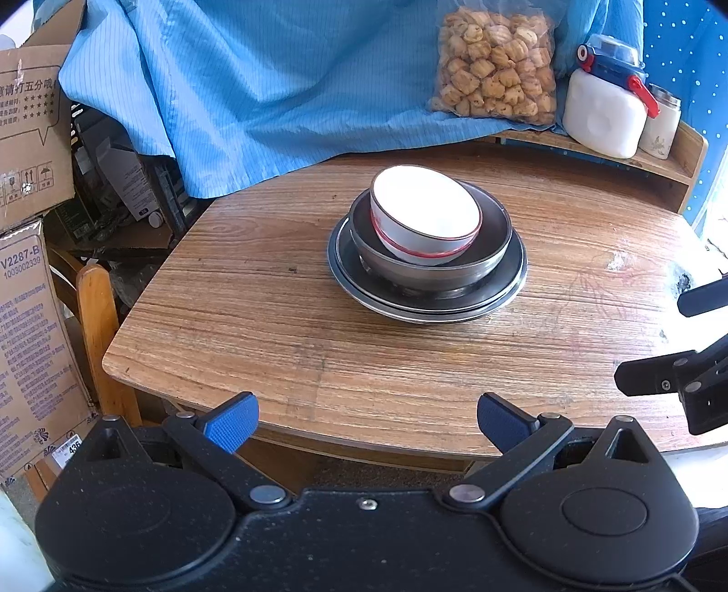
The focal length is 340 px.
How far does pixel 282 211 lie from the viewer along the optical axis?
379mm

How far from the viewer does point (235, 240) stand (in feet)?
1.144

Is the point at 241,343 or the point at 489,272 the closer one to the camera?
the point at 489,272

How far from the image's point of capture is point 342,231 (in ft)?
0.948

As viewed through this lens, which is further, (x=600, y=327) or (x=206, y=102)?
(x=206, y=102)

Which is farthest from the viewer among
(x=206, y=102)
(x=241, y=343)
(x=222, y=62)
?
(x=206, y=102)

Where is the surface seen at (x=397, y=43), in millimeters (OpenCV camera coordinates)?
(44, -382, 368)

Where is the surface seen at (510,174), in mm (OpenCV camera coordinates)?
(199, -189, 410)

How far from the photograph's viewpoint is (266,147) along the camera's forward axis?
438 millimetres

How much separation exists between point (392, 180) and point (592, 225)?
0.263 meters

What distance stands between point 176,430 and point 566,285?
1.025 feet

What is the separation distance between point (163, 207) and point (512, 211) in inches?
16.89

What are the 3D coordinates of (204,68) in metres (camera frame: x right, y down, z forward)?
(-0.201, -0.302, 0.305)

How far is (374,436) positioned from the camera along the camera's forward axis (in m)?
0.207

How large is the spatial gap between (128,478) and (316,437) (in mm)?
168

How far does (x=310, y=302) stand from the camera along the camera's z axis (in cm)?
28.3

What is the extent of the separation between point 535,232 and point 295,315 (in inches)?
10.27

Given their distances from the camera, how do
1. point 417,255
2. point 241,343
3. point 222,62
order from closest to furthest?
point 417,255 < point 241,343 < point 222,62

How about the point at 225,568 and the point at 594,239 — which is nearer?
the point at 225,568

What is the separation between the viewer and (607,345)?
0.752 feet

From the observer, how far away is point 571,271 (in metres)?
0.286

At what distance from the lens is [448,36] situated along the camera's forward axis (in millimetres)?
310

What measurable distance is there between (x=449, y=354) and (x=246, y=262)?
21.4 centimetres
